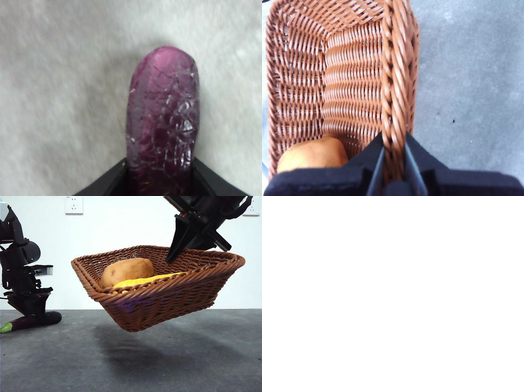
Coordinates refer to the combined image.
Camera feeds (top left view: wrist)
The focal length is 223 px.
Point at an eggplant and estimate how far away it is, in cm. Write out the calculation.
Position in the image: (163, 128)
Opposite edges: (126, 141), (194, 141)
Size in pixels = 194 - 126 = 68 px
True size ≈ 3.4 cm
Depth = focal length * true size / size in pixels = 223 * 3.4 / 68 = 11.1 cm
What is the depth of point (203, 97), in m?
0.152
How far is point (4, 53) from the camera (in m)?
0.149
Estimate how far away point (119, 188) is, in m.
0.105
